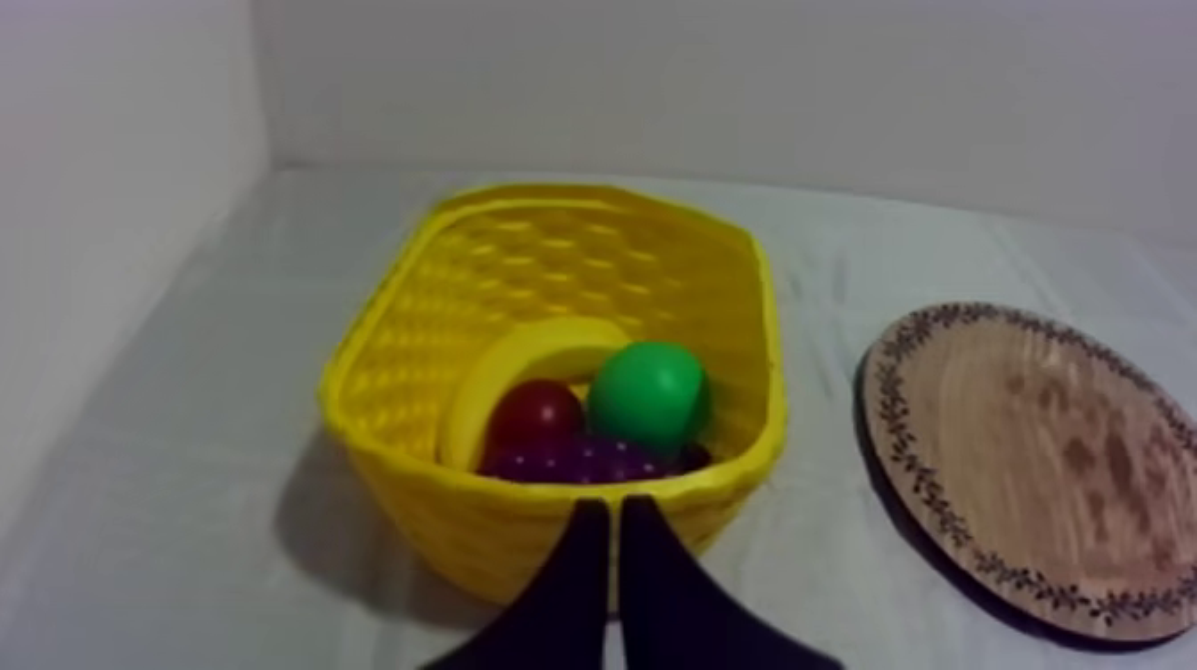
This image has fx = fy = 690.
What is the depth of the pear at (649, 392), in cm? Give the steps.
Physical size ≈ 5.9 cm
Opposite edges: (597, 375), (709, 412)
Apparent size = √((709 - 597)² + (412 - 375)²) = 118 px
Depth = focal length · physical size / apparent size = 690 · 5.9 / 118 = 34.5 cm
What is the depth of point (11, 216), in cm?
29.2
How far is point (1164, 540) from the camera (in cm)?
29.7
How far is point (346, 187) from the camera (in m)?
0.609
